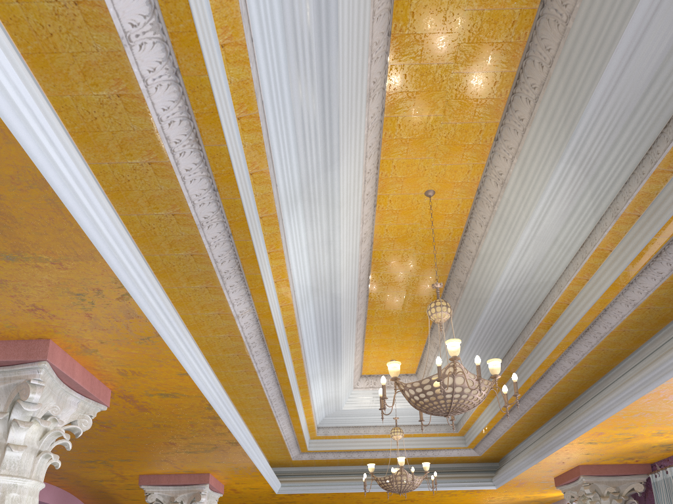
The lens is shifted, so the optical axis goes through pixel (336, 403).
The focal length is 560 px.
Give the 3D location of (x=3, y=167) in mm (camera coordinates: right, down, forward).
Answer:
(-1334, -948, 2256)

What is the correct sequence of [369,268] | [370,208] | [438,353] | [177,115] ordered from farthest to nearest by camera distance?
[438,353], [369,268], [370,208], [177,115]

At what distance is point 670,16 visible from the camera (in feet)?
9.73

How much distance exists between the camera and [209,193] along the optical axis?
133 inches

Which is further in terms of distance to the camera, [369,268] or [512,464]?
[512,464]

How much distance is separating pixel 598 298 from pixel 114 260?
3859mm

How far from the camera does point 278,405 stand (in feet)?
23.8

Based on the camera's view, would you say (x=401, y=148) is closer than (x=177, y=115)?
No

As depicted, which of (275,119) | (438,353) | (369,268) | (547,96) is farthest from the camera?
(438,353)

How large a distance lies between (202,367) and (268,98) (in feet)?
6.88

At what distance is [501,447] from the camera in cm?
952

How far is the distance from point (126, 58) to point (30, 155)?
632 millimetres

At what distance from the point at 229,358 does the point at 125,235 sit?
8.91ft

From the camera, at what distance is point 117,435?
6.19m

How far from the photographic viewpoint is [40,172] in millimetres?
2291

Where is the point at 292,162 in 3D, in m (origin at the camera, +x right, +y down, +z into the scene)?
(-0.30, -1.65, 3.86)

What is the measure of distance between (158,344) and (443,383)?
6.75ft

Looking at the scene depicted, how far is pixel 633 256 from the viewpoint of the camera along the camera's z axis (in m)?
4.17

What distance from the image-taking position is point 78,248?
2801 millimetres

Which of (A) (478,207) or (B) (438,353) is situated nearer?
(A) (478,207)

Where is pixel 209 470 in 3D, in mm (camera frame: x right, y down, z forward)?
(-1840, 982, 8143)

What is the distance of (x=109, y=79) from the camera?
8.26 ft

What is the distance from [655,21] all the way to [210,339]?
387 cm
